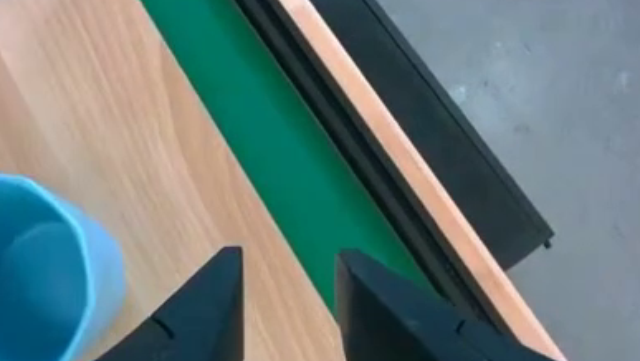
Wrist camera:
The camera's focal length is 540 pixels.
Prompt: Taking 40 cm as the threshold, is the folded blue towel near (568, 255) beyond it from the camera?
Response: No folded blue towel in view, so I can't say.

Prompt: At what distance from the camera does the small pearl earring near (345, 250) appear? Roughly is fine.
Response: I can't spot any small pearl earring.

Prompt: Point to any board, then give the depth in centimetres.
Response: (40, 65), 29 cm

Prompt: Pixel (379, 197) or pixel (177, 224), which one's closer?
Response: Pixel (177, 224).

Prompt: If you measured from the camera, would pixel (230, 308) or pixel (634, 96) be closer?
Response: Pixel (230, 308).

